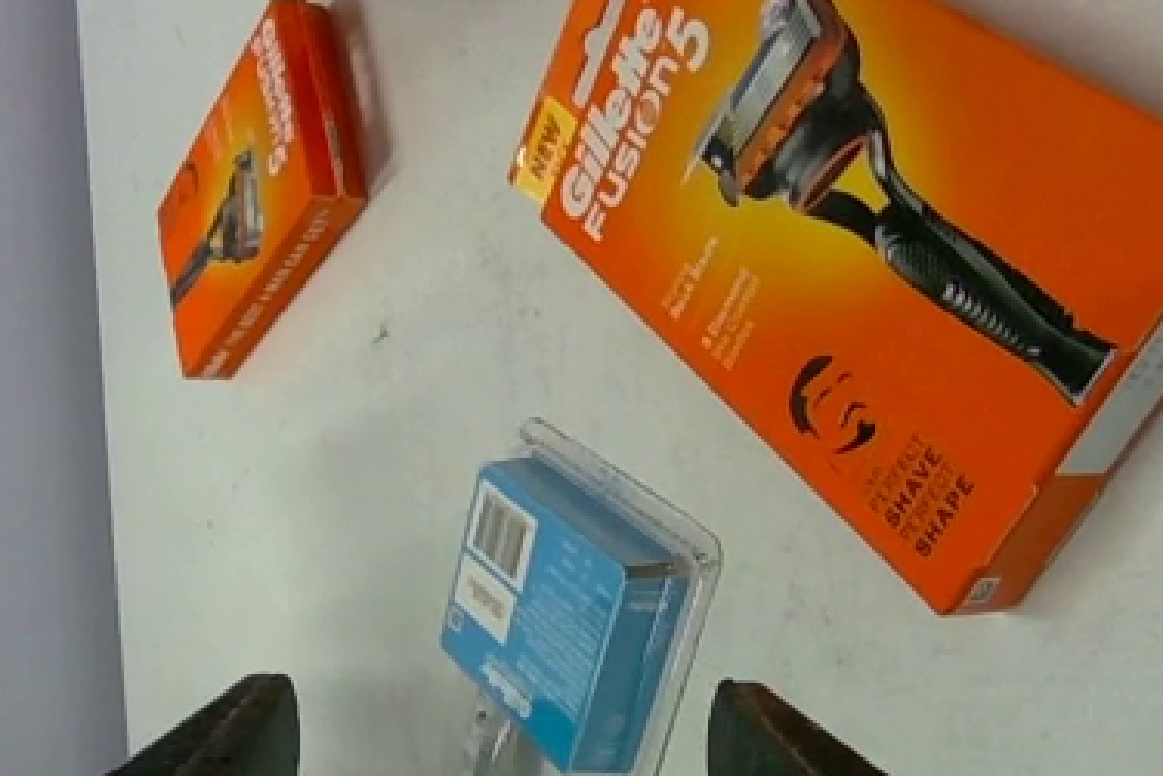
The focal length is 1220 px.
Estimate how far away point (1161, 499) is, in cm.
23.3
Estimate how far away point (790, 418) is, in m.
0.279
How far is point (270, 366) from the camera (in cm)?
59.1
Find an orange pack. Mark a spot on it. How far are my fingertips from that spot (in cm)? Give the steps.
Where the fingertips would meet: pixel (480, 684), depth: about 14.9 cm
Orange pack: pixel (938, 264), depth: about 24.4 cm
Ahead = object depth - fingertip depth = 24.4 - 14.9 = 9.5 cm
Right of the fingertips: about 9.0 cm
Down from the fingertips: about -7.2 cm
Straight-line distance = sqrt(ahead^2 + right^2 + down^2) = sqrt(9.5^2 + 9.0^2 + (-7.2)^2) = 14.9 cm
